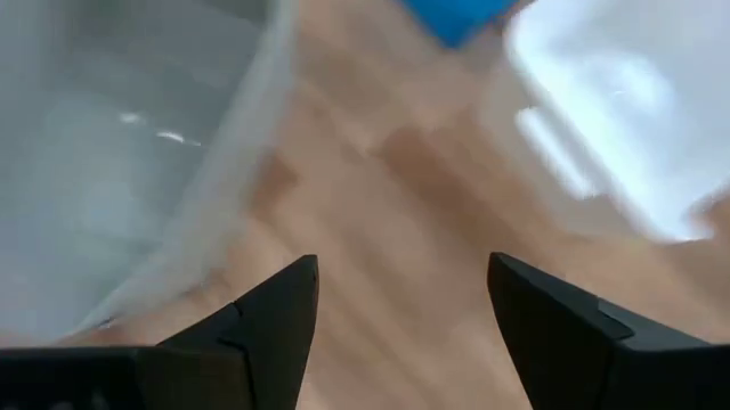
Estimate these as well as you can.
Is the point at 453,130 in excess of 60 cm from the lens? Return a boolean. false
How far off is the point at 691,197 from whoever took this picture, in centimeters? ~25.1 cm
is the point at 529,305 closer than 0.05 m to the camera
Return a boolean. false
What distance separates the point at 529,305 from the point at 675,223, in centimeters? ~23.8 cm
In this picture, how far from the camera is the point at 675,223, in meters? ~0.248 m
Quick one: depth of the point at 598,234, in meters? ~0.245 m
